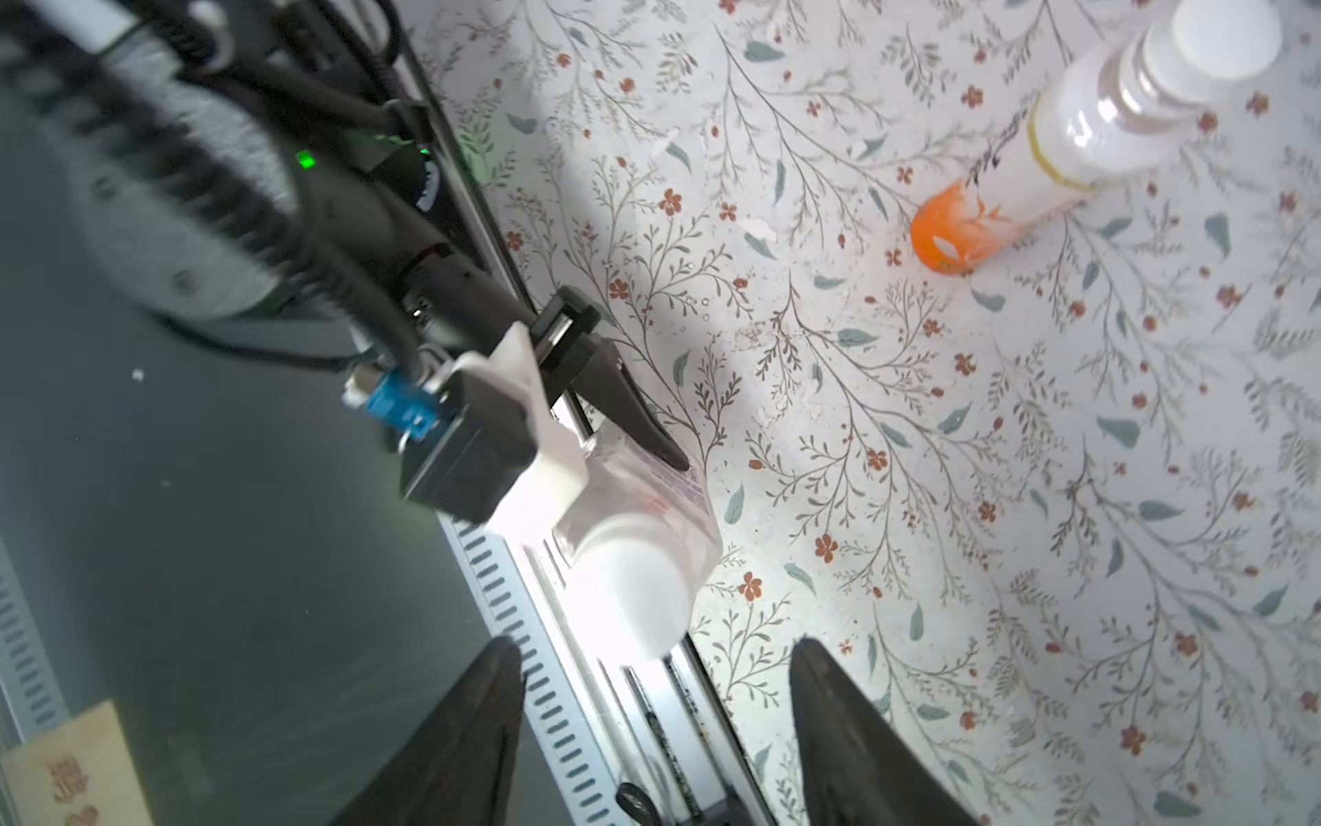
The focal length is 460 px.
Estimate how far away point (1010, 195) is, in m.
0.26
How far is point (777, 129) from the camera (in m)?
0.37
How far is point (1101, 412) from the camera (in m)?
0.35
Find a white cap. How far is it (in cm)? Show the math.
Location: (649, 615)
Edge pixels: (565, 603), (688, 575)
Size in the image = sqrt((688 - 565)^2 + (603 - 575)^2) = 126 px
Physical size: about 4.7 cm
Distance = focal length * physical size / size in the image = 460 * 4.7 / 126 = 17.2 cm
